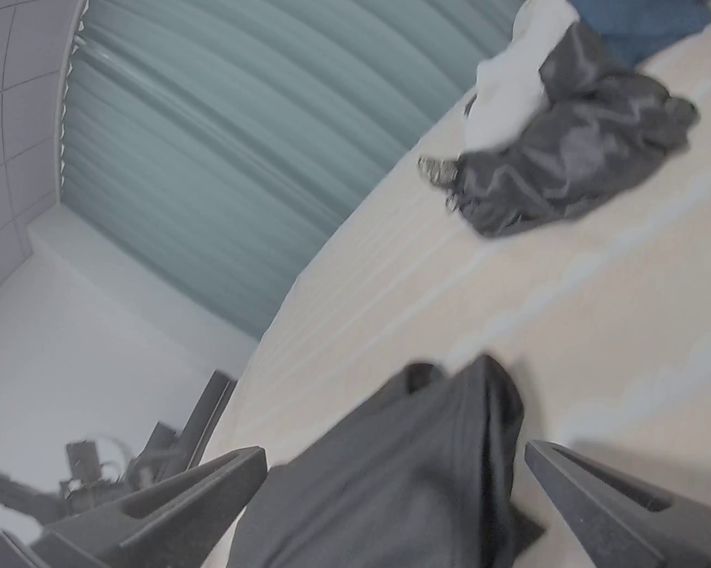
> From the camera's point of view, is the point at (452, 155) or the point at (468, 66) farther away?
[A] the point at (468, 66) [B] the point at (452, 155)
A
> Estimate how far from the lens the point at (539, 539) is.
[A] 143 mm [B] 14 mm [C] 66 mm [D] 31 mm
C
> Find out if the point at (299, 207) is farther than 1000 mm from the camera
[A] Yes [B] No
A
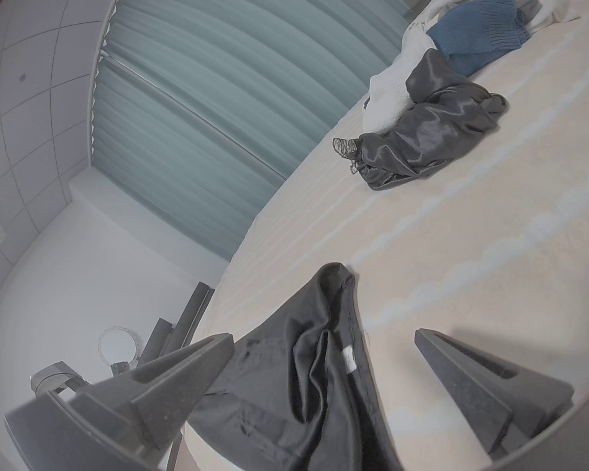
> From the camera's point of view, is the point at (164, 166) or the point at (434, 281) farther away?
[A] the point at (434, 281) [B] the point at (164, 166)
B
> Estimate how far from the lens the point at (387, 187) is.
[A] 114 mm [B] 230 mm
B
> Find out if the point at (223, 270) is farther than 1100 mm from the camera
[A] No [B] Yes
B
